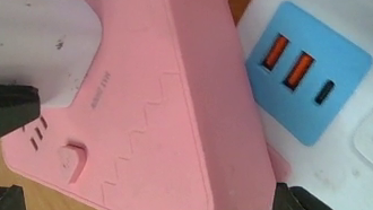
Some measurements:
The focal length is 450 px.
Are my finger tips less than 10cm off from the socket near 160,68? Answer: Yes
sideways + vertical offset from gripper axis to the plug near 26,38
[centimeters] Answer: left: 3.9 and up: 1.4
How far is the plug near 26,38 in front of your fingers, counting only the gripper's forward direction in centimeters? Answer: 5.8
